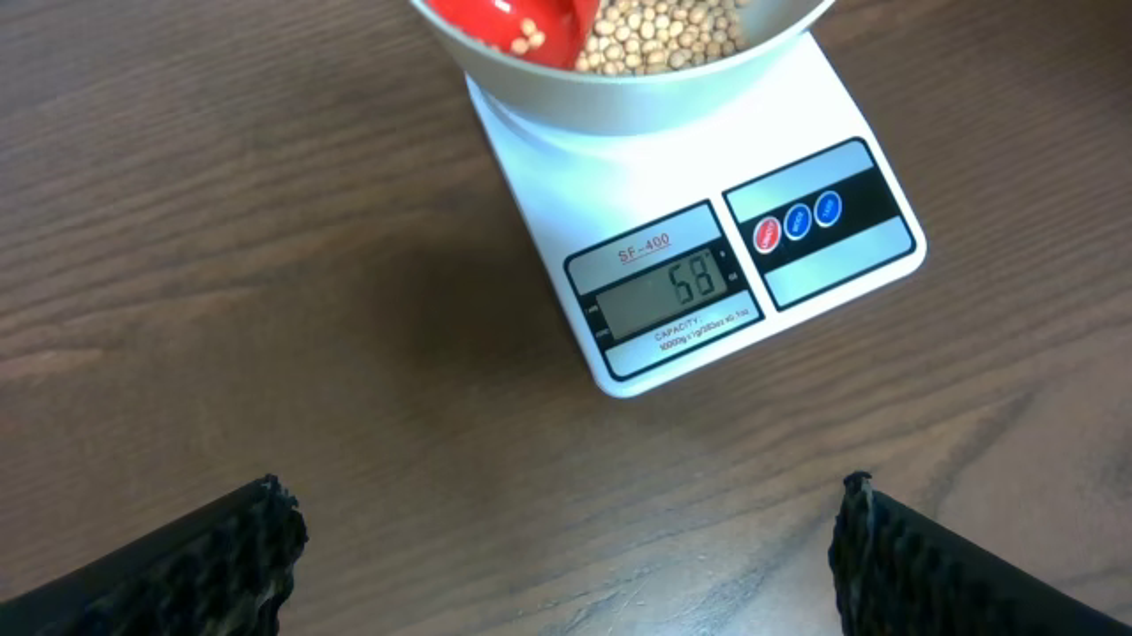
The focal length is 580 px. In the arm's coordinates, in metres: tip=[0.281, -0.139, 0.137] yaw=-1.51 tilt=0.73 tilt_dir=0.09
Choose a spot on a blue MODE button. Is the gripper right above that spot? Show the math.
Blue MODE button: pixel (826, 209)
Spot straight below the gripper: (575, 496)
Offset right in the picture ≈ 0.104 m
Offset up in the picture ≈ 0.117 m
Picture right, in the arm's axes = (cos(yaw), sin(yaw)) = (cos(-1.51), sin(-1.51)) = (0.061, -0.998)
Picture up, in the arm's axes = (-sin(yaw), cos(yaw)) = (0.998, 0.061)
Move = offset right × picture right + offset up × picture up = 0.104 × (0.061, -0.998) + 0.117 × (0.998, 0.061) = (0.123, -0.097) m
Target = tip + move = (0.281, -0.139) + (0.123, -0.097) = (0.404, -0.236) m
Length of the move = √(0.123² + (-0.097)²) = 0.157 m
Lined up (within 0.02 m)? 0.157 ≥ 0.02, so no
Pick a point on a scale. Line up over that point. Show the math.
Scale: pixel (717, 227)
Spot straight below the gripper: (575, 496)
Offset right in the picture ≈ 0.058 m
Offset up in the picture ≈ 0.108 m
Picture right, in the arm's axes = (cos(yaw), sin(yaw)) = (cos(-1.51), sin(-1.51)) = (0.061, -0.998)
Picture up, in the arm's axes = (-sin(yaw), cos(yaw)) = (0.998, 0.061)
Move = offset right × picture right + offset up × picture up = 0.058 × (0.061, -0.998) + 0.108 × (0.998, 0.061) = (0.111, -0.051) m
Target = tip + move = (0.281, -0.139) + (0.111, -0.051) = (0.392, -0.190) m
Length of the move = √(0.111² + (-0.051)²) = 0.122 m
Lined up before the move (within 0.02 m)? 0.122 ≥ 0.02, so no
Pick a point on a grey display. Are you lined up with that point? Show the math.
Grey display: pixel (665, 292)
Spot straight below the gripper: (575, 496)
Offset right in the picture ≈ 0.036 m
Offset up in the picture ≈ 0.081 m
Picture right, in the arm's axes = (cos(yaw), sin(yaw)) = (cos(-1.51), sin(-1.51)) = (0.061, -0.998)
Picture up, in the arm's axes = (-sin(yaw), cos(yaw)) = (0.998, 0.061)
Move = offset right × picture right + offset up × picture up = 0.036 × (0.061, -0.998) + 0.081 × (0.998, 0.061) = (0.083, -0.031) m
Target = tip + move = (0.281, -0.139) + (0.083, -0.031) = (0.364, -0.170) m
Length of the move = √(0.083² + (-0.031)²) = 0.089 m
Lined up (within 0.02 m)? 0.089 ≥ 0.02, so no
